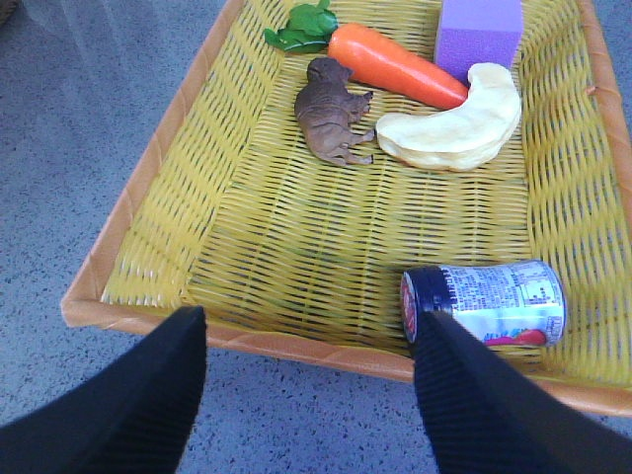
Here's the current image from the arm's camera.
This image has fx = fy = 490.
Q: In this image, is the spot at (286, 129) over 20 inches away from the camera? Reply YES or NO.
A: NO
Q: I'd like the distance from the camera to the spot at (56, 349). Answer in inches.
A: 11.6 inches
Q: Compare the depth of the spot at (25, 419) and the spot at (44, 92). Which is farther?
A: The spot at (44, 92)
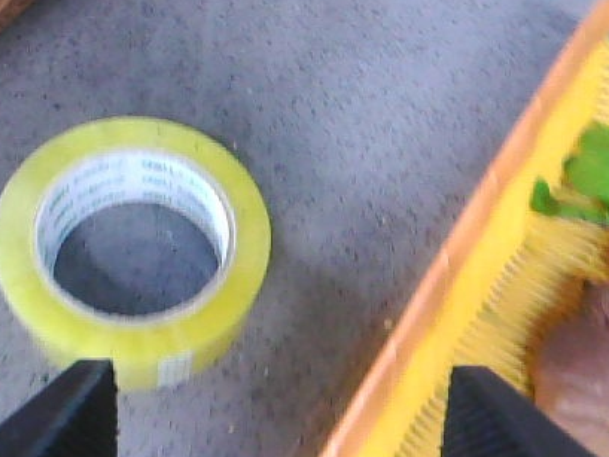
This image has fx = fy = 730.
Q: In this image, is the spot at (298, 255) over 8 inches away from the camera? Reply YES or NO.
A: YES
Q: I'd like the distance from the camera to the spot at (167, 94). Answer in inches.
A: 14.7 inches
Q: Compare the depth of the spot at (93, 39) and the spot at (490, 451). Which is farther?
A: The spot at (93, 39)
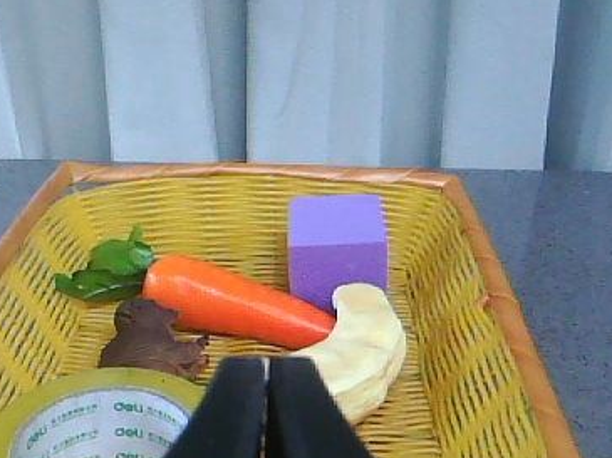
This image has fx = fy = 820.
Q: In this image, is the spot at (493, 369) over 8 inches away from the camera? Reply YES or NO.
A: YES
Q: I'd like the distance from the camera to the spot at (529, 259). Answer in inches.
A: 24.3 inches
Q: Compare the depth of the spot at (203, 450) and the spot at (104, 41). Which is farther?
A: The spot at (104, 41)
